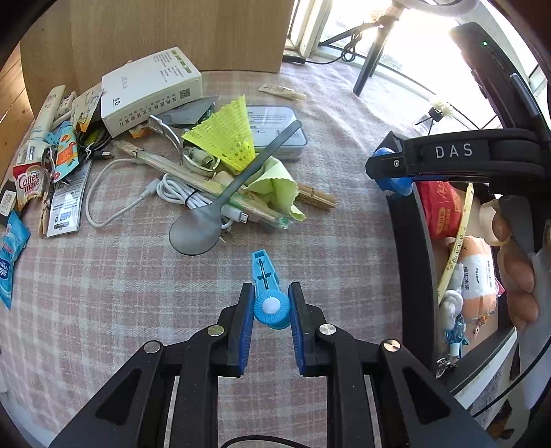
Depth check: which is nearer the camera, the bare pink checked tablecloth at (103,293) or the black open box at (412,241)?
bare pink checked tablecloth

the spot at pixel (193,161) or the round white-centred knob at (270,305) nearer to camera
round white-centred knob at (270,305)

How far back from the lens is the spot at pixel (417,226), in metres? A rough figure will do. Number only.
0.17

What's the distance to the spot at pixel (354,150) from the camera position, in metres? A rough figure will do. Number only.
0.24

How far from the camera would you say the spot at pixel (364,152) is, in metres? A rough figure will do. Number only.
0.24

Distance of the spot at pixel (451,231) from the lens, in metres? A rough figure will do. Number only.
0.20

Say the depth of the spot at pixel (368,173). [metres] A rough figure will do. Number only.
0.16

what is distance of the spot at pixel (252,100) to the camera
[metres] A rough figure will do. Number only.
0.24

